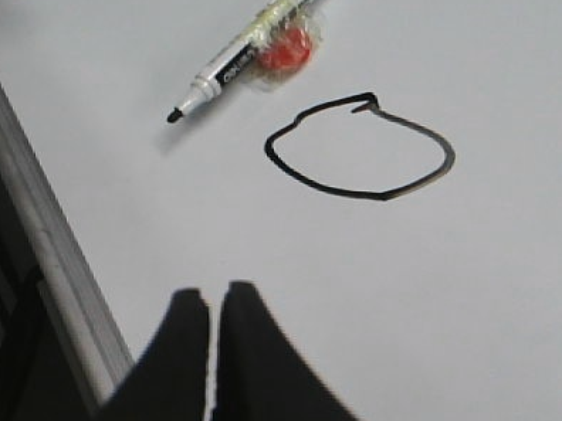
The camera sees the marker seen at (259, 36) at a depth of 344 mm.
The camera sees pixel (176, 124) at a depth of 360 mm.
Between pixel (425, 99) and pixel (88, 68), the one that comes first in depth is pixel (425, 99).
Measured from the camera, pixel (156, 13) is 401 mm away.
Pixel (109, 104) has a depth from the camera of 374 mm.
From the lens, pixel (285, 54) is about 350 mm away.
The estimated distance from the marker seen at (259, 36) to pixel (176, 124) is 63 mm.
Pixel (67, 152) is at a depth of 362 mm.
